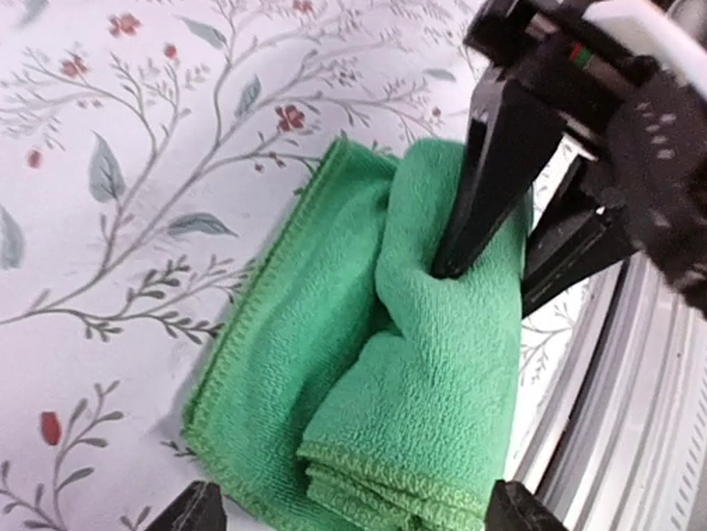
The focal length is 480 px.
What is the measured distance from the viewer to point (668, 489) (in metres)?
0.241

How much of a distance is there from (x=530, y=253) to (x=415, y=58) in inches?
6.39

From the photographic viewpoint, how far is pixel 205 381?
151 millimetres

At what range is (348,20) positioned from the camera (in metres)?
0.261

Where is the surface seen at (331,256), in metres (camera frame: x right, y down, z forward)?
(-0.008, -0.003, 0.183)

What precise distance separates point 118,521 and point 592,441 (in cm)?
23.3

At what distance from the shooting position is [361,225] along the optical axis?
0.193m

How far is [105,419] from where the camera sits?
137mm

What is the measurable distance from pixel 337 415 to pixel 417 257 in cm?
6.2

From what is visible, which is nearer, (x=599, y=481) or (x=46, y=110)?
(x=46, y=110)

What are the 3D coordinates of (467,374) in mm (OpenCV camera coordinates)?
(34, 32, 136)

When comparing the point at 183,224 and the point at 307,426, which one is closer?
the point at 307,426

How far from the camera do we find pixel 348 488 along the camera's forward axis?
0.124 m

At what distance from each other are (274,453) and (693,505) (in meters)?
0.307

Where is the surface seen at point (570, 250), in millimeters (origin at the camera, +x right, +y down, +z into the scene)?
(72, -5, 149)

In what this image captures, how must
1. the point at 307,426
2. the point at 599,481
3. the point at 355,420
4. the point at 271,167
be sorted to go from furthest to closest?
the point at 599,481
the point at 271,167
the point at 307,426
the point at 355,420

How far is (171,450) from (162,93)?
14.6cm

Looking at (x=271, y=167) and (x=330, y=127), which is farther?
(x=330, y=127)

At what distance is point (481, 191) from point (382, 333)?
0.056 metres

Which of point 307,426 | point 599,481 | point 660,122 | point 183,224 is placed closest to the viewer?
point 660,122

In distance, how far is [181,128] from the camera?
188 millimetres

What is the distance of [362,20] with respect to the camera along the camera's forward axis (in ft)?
0.877

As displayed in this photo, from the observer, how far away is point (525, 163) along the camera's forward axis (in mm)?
131
